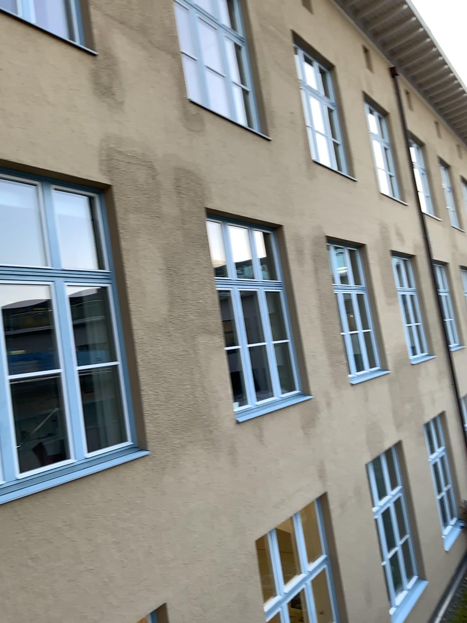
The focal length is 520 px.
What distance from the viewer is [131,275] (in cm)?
486

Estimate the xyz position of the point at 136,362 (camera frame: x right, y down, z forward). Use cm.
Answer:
(-89, 53, 478)

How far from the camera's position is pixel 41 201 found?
4.34 m

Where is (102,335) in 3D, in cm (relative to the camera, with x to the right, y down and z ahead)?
(-119, 28, 472)

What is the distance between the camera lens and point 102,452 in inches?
172

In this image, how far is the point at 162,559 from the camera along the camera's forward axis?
178 inches

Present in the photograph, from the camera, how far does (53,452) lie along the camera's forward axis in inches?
159

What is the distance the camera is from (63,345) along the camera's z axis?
4.25m

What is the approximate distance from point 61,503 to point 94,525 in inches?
14.8

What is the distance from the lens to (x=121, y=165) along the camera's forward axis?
16.1 ft

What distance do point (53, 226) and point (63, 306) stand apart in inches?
27.4

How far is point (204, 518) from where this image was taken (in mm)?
4957

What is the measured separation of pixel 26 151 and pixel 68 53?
1156 millimetres

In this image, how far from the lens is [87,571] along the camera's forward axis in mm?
3918

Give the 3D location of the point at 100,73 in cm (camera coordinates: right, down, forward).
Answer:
(-125, -218, 488)
